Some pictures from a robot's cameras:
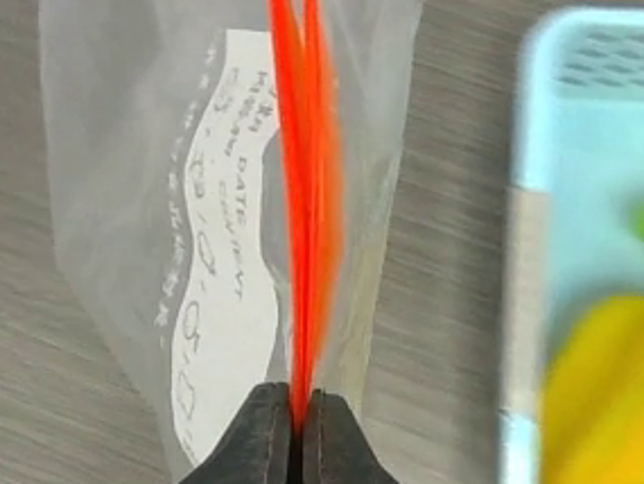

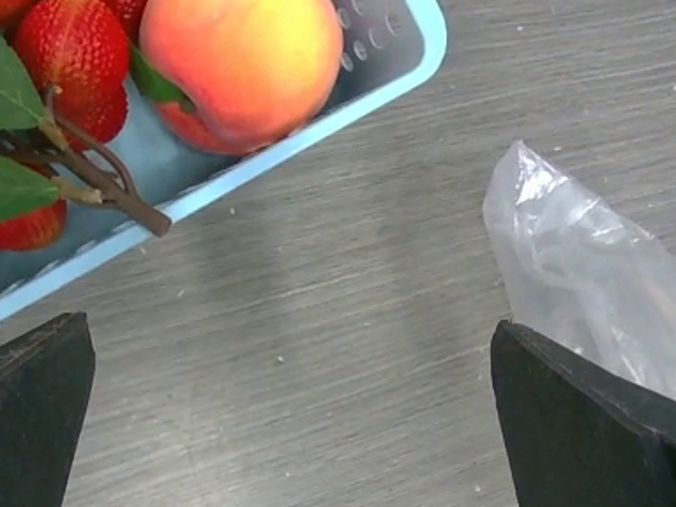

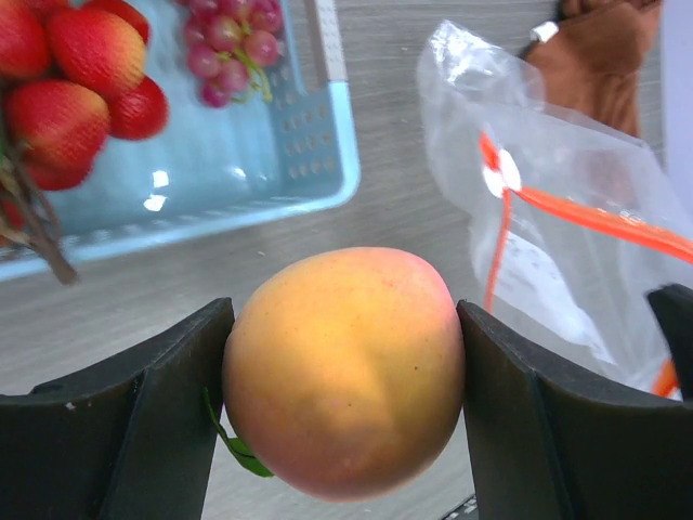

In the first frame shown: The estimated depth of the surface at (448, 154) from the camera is 40.0 centimetres.
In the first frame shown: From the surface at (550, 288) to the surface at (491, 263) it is 2.7 centimetres.
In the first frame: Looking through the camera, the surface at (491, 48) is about 40.5 centimetres away.
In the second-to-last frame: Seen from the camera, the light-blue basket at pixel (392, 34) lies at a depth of 26.1 centimetres.
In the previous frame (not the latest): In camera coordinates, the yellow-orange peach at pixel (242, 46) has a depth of 23.3 centimetres.
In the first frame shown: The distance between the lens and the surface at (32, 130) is 41.0 centimetres.
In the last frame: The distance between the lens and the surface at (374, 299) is 10.9 centimetres.
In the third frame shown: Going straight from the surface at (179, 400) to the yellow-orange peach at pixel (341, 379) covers 3.8 centimetres.
